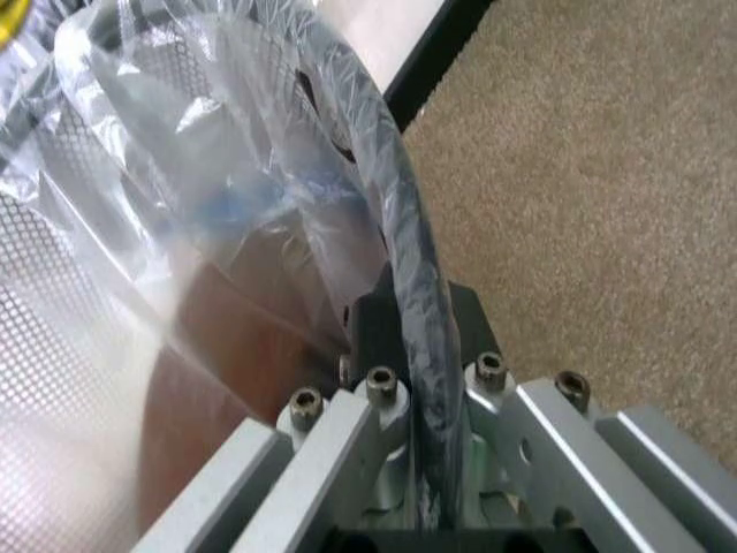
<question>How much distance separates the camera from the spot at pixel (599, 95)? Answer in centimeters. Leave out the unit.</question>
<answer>32.9</answer>
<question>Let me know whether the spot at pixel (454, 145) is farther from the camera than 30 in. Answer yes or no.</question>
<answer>No</answer>
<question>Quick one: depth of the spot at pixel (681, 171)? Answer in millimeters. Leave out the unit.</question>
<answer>280</answer>
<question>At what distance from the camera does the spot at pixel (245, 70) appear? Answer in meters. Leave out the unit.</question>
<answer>0.154</answer>
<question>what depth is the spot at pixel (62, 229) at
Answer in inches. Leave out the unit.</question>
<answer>6.9</answer>
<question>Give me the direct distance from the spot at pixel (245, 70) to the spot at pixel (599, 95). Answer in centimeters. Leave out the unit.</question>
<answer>31.5</answer>
